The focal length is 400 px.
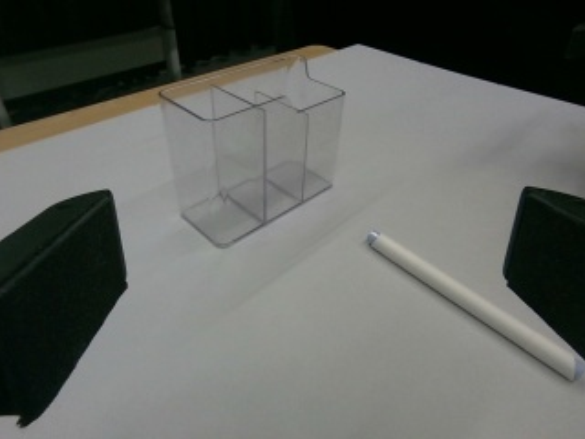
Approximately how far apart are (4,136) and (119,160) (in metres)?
0.180

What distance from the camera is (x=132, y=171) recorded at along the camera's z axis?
0.373 meters

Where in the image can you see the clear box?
(253, 160)

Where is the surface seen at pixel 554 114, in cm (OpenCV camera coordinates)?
(33.0, -13.2, 50.1)

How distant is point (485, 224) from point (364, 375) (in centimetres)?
17.8

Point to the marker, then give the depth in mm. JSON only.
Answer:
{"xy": [472, 302], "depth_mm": 249}

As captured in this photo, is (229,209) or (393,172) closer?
(229,209)

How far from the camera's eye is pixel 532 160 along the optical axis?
0.410 m

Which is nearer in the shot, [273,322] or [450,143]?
[273,322]

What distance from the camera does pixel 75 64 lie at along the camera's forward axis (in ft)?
5.187

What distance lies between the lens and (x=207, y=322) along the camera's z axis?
0.795ft

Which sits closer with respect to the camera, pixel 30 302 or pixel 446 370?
pixel 30 302

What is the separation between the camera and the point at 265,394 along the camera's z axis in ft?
0.684

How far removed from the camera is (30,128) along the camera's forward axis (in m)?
0.465

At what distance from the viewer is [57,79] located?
156.0 centimetres

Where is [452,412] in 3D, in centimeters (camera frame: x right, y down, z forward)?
(8.2, 9.9, 20.4)

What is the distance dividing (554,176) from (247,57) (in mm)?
2591

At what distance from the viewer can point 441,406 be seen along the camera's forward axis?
8.11 inches

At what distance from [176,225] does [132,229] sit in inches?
1.34
